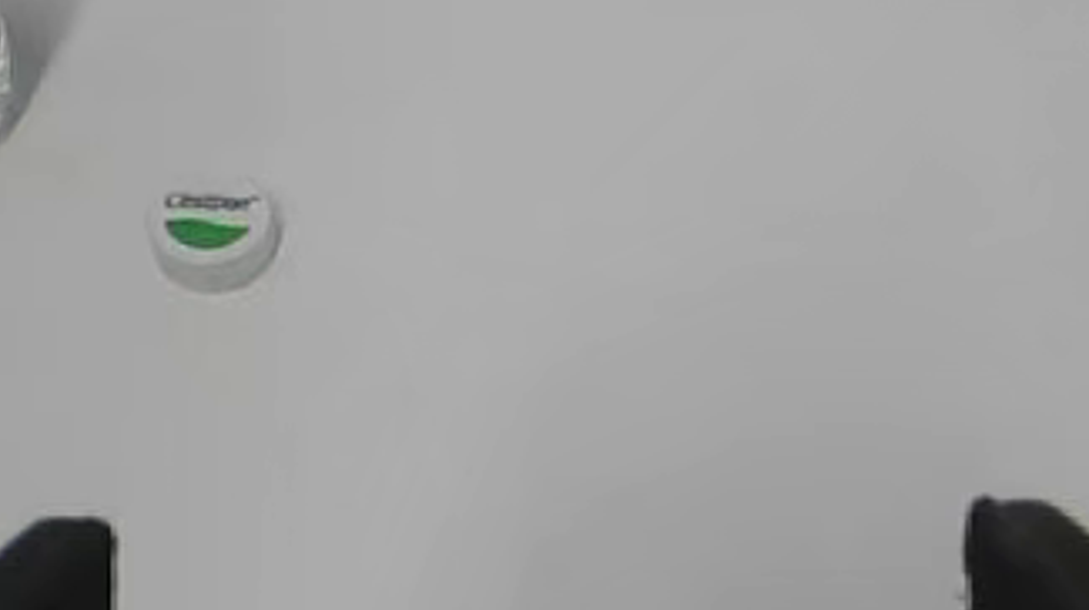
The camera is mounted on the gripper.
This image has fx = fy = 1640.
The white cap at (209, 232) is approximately 3.1cm in width.
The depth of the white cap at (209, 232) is 41.1cm.
